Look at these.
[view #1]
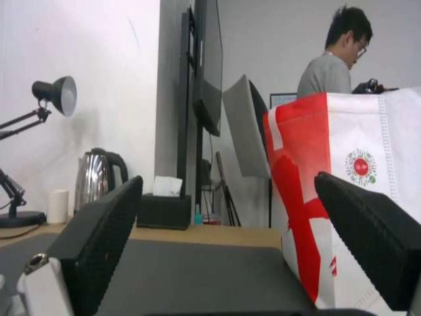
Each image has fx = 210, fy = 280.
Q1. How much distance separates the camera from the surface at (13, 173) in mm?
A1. 1063

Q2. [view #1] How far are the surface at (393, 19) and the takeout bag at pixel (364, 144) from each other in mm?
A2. 3878

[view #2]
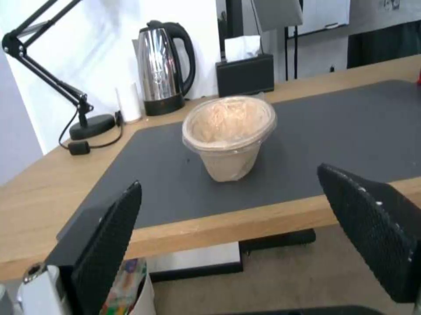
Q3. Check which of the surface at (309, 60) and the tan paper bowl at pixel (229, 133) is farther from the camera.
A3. surface at (309, 60)

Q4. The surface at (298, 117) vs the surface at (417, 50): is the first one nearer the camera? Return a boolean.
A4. true

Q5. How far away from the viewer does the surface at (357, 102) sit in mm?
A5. 519

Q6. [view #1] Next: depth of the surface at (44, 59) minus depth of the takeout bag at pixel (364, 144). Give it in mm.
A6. 717

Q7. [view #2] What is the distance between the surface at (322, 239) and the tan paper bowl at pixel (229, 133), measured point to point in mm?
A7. 1197

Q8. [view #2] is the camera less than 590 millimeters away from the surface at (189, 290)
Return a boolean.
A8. false

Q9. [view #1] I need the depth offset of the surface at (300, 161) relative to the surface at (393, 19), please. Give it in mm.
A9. -2667

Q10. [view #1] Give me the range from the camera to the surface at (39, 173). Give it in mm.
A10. 1048

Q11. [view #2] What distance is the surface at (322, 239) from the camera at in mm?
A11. 1323

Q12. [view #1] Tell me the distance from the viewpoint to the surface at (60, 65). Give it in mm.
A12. 1051

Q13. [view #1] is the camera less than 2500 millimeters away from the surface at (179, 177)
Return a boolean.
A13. true

